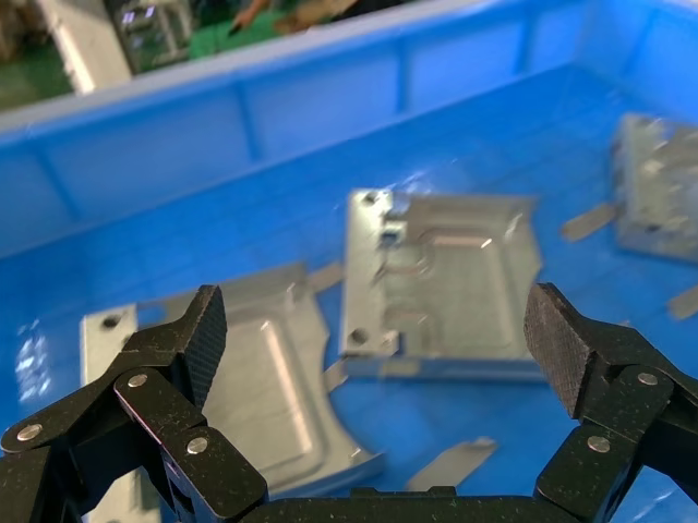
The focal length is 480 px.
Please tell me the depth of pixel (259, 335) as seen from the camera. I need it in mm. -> Around 224 mm.
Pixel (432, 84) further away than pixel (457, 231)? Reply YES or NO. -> YES
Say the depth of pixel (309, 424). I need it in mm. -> Close to 198 mm.
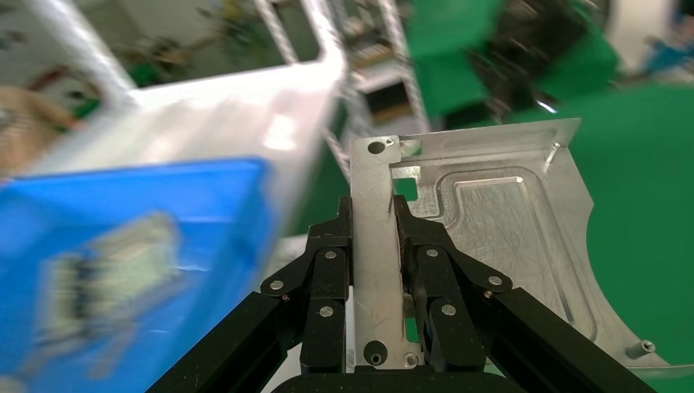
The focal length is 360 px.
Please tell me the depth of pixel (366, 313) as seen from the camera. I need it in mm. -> Around 130 mm.
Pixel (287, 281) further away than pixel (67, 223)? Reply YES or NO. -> NO
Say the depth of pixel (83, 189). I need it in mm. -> Close to 394 mm.
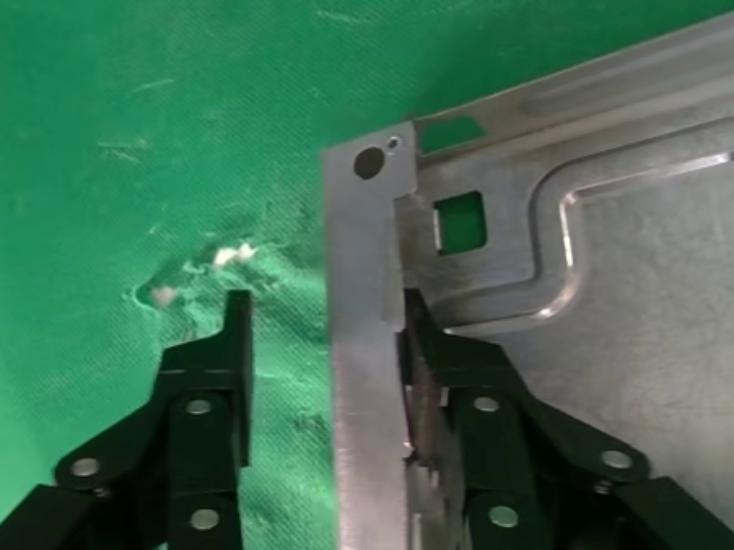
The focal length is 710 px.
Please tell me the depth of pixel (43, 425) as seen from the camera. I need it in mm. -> Around 205 mm.
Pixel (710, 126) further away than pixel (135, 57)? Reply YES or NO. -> NO
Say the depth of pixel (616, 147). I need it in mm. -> Close to 164 mm.
